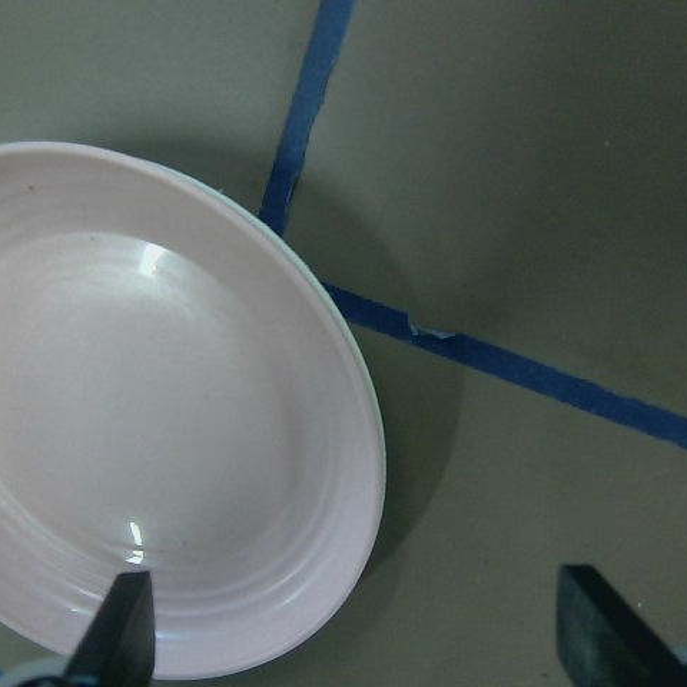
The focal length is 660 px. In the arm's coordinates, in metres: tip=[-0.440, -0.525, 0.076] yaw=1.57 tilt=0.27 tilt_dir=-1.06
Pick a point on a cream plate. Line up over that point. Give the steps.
Cream plate: pixel (102, 379)
Spot straight below the gripper: (379, 478)
Offset right in the image ≈ -0.108 m
Offset up in the image ≈ 0.023 m
Image right, in the arm's axes = (cos(yaw), sin(yaw)) = (cos(1.57), sin(1.57)) = (0.001, 1.000)
Image up, in the arm's axes = (-sin(yaw), cos(yaw)) = (-1.000, 0.001)
Move = offset right · image right + offset up · image up = -0.108 · (0.001, 1.000) + 0.023 · (-1.000, 0.001) = (-0.023, -0.108) m
Target = tip + move = (-0.440, -0.525) + (-0.023, -0.108) = (-0.463, -0.633) m
Distance to move = √((-0.023)² + (-0.108)²) = 0.110 m
Lined up before moving (within 0.02 m)? 0.110 ≥ 0.02, so no
